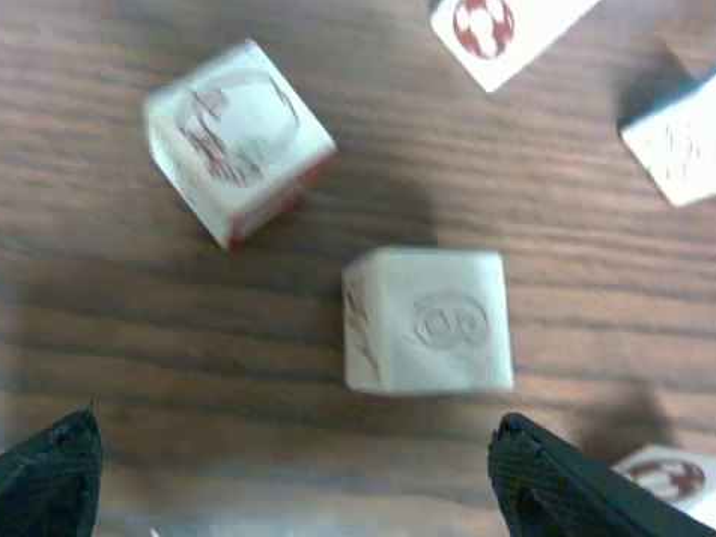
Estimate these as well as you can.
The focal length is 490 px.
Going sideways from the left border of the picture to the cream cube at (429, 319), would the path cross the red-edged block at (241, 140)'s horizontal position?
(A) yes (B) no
(A)
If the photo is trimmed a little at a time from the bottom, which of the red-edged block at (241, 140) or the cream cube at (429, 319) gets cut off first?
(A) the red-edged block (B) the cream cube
(B)
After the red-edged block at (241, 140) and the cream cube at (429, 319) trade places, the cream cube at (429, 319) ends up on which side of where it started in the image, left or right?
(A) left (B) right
(A)
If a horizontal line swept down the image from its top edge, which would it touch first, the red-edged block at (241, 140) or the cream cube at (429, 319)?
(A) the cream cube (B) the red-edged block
(B)
